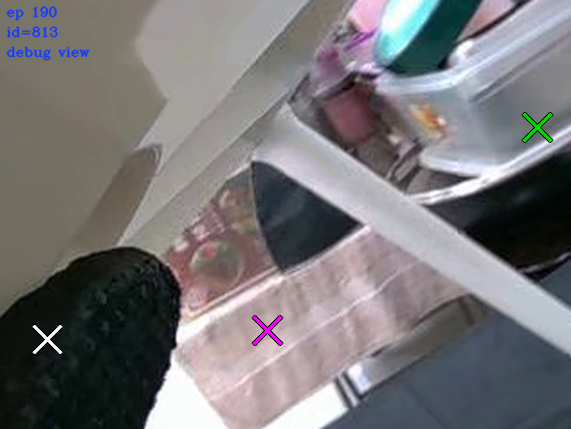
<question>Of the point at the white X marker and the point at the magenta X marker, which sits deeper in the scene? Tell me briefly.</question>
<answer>The point at the magenta X marker lies farther out.</answer>
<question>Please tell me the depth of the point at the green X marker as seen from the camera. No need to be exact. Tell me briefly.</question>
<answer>Approximately 86 cm.</answer>
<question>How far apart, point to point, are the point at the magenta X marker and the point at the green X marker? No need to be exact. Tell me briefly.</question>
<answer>My estimate is 54 cm.</answer>
